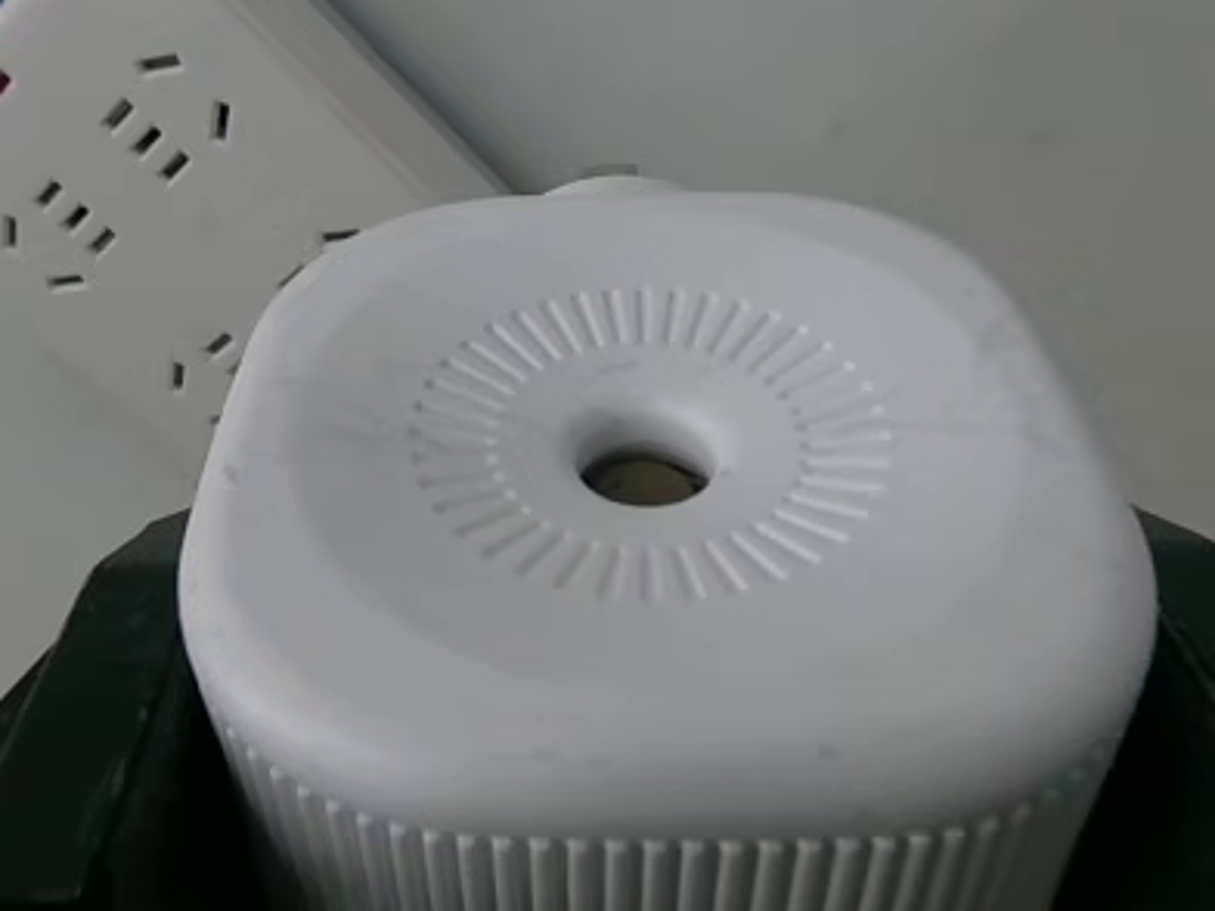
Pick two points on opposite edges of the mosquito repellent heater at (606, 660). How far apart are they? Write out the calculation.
Physical size ≈ 4.9 cm
Edge pixels: (189, 654), (1140, 668)
Size in pixels = √((1140 − 189)² + (668 − 654)²) = 951 px
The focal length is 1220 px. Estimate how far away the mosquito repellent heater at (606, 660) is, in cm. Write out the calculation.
Depth = focal length × physical size ÷ size in pixels = 1220 × 4.9 ÷ 951 = 6.3 cm
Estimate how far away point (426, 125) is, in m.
0.202
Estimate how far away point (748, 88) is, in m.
0.222
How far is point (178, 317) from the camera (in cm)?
22.9
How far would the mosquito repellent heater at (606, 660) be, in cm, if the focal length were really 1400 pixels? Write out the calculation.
Depth = focal length × physical size ÷ size in pixels = 1400 × 4.9 ÷ 951 = 7.2 cm
